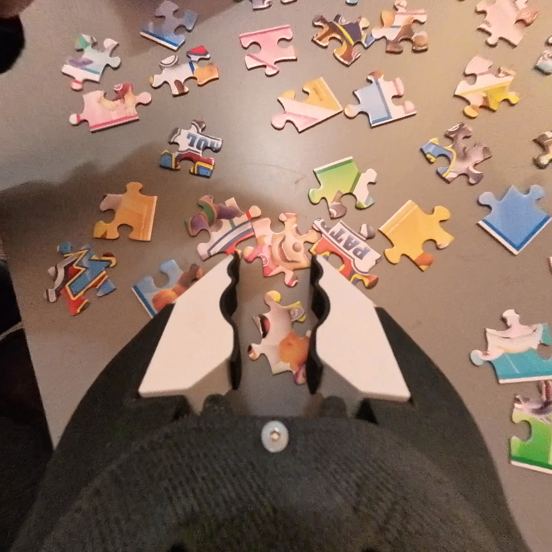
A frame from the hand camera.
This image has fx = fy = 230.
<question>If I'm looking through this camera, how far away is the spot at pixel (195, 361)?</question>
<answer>70 mm.</answer>
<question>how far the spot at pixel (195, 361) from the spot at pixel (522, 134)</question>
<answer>260 mm.</answer>
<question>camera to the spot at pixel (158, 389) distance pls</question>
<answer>62 mm.</answer>
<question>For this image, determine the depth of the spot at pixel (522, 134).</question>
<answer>168 mm.</answer>
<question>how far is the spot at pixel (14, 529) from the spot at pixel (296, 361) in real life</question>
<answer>217 mm.</answer>
